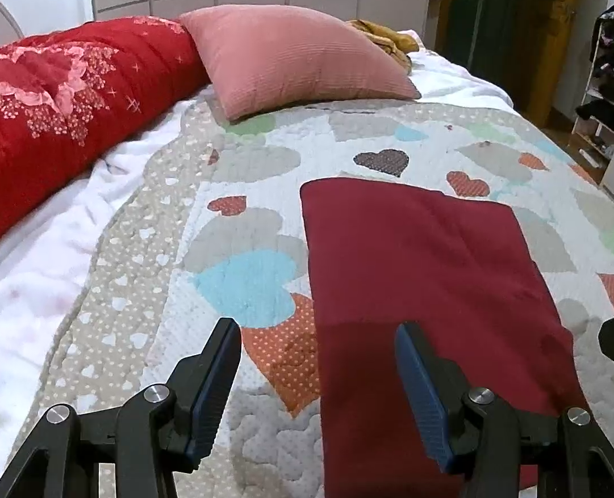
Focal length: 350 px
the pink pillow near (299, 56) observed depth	0.513 m
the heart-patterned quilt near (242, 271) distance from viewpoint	0.306 m
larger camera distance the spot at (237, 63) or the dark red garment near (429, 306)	The spot at (237, 63)
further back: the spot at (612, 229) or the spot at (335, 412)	The spot at (612, 229)
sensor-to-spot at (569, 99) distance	1.854 m
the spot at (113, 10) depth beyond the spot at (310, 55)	1.039 m
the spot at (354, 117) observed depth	0.543 m
